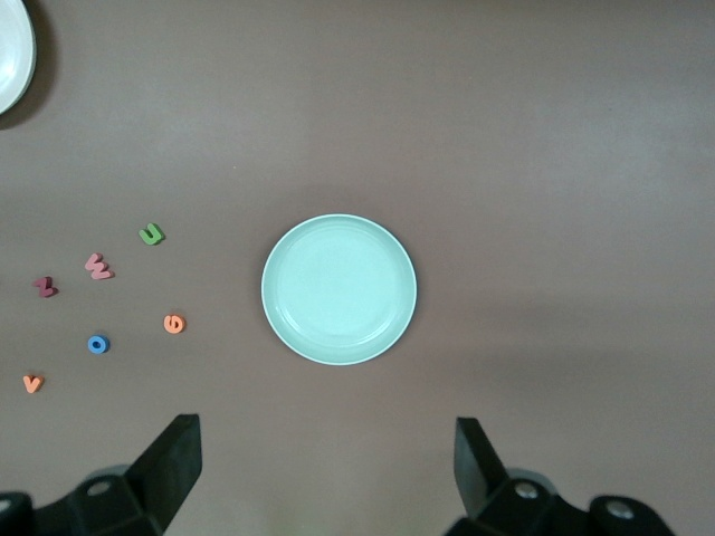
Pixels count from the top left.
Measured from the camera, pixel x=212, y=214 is 22.2 inches away.
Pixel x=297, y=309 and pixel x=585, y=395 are 16.4 inches apart.
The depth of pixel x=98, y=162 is 21.9 inches.
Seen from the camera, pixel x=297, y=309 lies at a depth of 22.8 inches.
